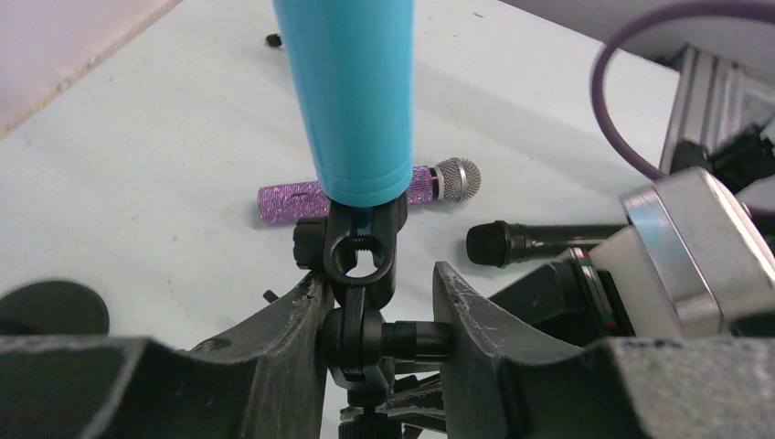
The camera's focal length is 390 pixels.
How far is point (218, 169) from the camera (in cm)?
45.0
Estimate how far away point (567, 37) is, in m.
0.611
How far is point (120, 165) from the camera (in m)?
0.442
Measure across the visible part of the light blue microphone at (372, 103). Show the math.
Actual span ≈ 2.9 cm
Edges: (300, 103), (411, 103)
Apparent span = 411 - 300 = 111 px
